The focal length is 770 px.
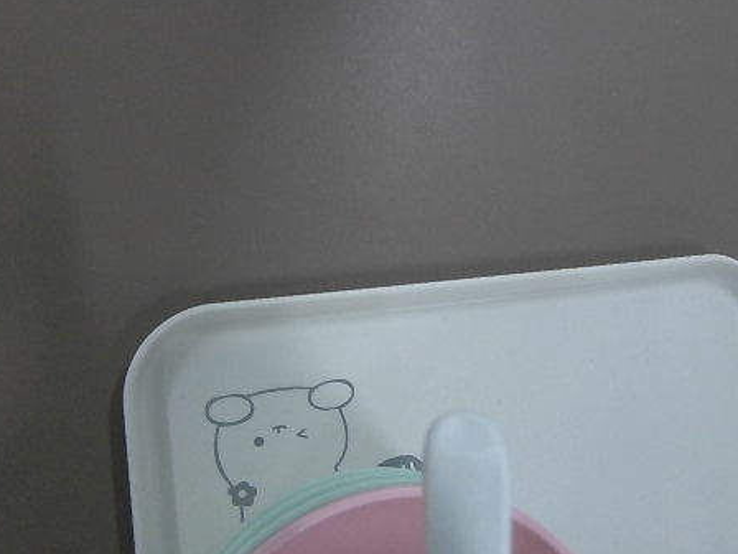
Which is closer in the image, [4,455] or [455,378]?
[4,455]

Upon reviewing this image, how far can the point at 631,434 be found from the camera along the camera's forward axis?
355 millimetres

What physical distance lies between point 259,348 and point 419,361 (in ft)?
0.225

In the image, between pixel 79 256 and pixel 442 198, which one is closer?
pixel 79 256

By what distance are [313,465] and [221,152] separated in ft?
0.443

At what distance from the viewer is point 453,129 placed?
356 mm

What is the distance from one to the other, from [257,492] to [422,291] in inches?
4.19

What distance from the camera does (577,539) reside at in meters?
0.340

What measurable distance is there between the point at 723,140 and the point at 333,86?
214mm

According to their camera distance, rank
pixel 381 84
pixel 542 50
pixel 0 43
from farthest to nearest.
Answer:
pixel 542 50, pixel 381 84, pixel 0 43

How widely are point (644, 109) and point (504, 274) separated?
122 millimetres

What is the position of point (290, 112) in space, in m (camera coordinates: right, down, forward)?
(-0.034, -0.072, 0.336)

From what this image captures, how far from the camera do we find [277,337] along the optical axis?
31.8cm

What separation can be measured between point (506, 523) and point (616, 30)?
0.309 metres

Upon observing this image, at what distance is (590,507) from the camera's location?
13.56 inches

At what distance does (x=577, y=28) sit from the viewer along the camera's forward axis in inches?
15.08

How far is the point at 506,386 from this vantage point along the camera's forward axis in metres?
0.342

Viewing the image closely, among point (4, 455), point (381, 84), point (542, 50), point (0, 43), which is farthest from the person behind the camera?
point (542, 50)

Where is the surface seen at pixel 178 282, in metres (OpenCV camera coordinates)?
(-0.076, 0.002, 0.314)

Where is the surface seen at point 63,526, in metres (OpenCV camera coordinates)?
(-0.111, 0.091, 0.290)

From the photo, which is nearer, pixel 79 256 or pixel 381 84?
pixel 79 256

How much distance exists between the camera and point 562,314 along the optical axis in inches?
13.96

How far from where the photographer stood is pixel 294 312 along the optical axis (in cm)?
31.9
